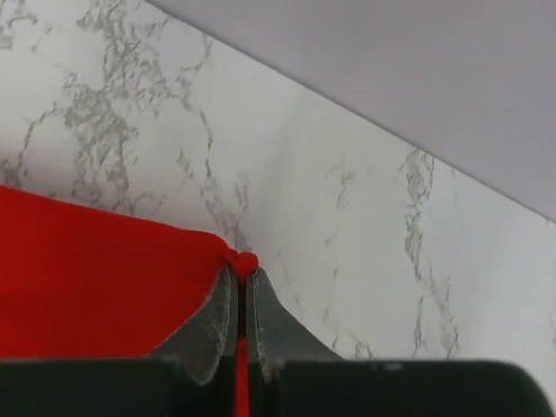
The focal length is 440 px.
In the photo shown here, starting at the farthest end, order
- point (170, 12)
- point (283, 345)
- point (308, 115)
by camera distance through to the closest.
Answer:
point (308, 115), point (170, 12), point (283, 345)

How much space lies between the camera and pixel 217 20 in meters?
0.192

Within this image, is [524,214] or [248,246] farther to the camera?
[524,214]

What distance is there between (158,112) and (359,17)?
0.300 feet

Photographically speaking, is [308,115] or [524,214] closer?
[308,115]

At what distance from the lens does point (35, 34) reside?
0.567ft

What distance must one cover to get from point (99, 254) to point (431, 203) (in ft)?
0.557

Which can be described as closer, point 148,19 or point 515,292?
point 148,19

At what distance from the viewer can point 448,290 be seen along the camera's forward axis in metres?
0.242

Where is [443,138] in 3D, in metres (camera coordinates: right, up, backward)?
(0.083, 0.035, -0.228)

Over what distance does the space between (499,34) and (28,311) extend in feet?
0.678

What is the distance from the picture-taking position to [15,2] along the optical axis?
171 mm

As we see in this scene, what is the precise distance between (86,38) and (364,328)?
185mm

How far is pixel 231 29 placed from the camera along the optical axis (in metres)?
0.195

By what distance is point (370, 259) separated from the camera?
0.738ft

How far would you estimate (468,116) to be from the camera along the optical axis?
0.212 meters

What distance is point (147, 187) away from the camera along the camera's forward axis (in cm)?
18.6

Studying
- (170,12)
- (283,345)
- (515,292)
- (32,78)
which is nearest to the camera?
(283,345)

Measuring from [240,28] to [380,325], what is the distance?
157 mm

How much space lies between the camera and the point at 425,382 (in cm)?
3.3

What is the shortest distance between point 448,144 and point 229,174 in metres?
0.115

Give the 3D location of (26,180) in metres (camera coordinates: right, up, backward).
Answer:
(-0.100, 0.011, -0.168)

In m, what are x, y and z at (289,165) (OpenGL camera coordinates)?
(0.005, 0.021, -0.211)
